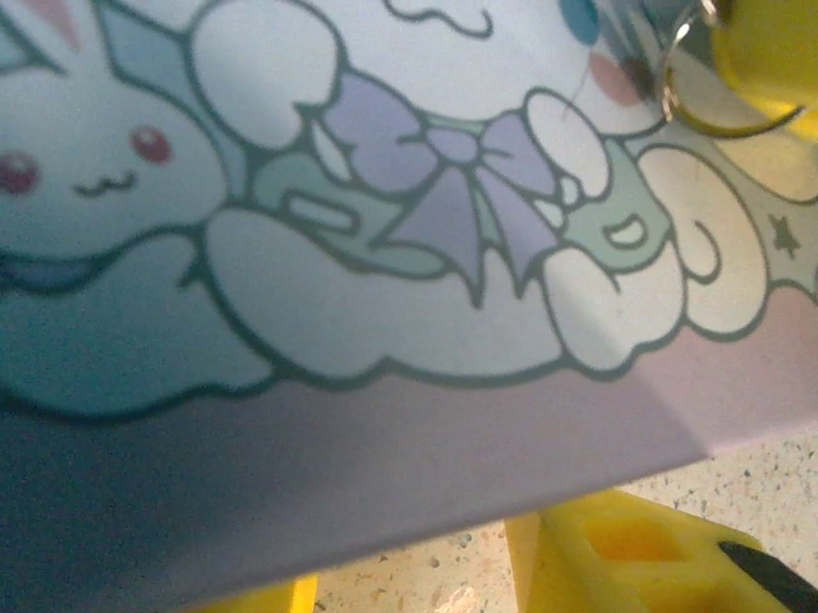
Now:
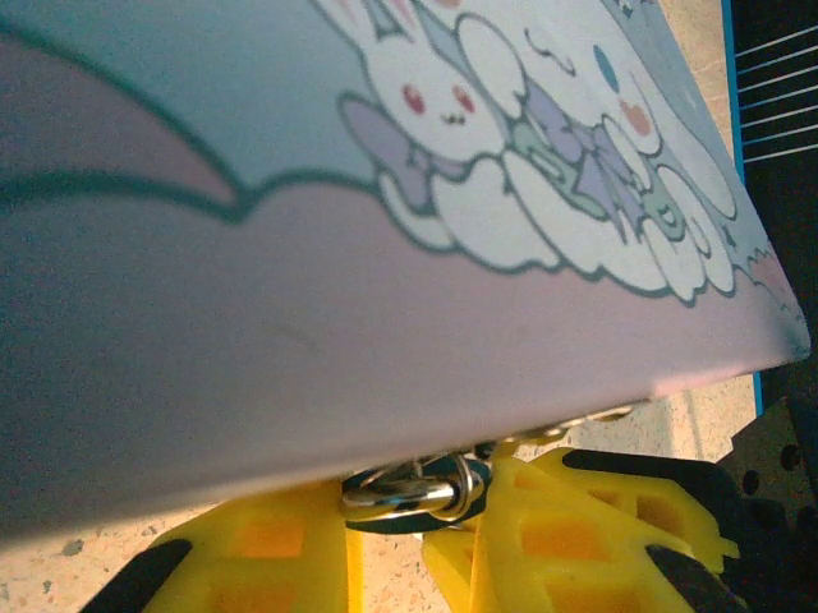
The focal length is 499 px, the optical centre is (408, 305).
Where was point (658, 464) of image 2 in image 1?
moved
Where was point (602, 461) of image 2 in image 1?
moved
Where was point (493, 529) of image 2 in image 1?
moved
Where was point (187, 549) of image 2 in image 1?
on the gripper
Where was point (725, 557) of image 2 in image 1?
out of view
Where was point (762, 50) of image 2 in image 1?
out of view
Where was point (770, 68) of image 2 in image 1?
out of view
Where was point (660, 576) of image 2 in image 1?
on the gripper
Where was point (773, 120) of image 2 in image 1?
out of view
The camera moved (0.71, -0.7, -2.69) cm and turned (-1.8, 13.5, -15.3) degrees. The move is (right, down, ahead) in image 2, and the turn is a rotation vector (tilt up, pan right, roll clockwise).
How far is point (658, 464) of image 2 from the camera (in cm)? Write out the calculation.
In image 1: it moved, so can't triangulate
Depth: about 12.1 cm
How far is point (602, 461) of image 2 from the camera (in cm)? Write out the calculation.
In image 1: it moved, so can't triangulate
Depth: about 12.4 cm
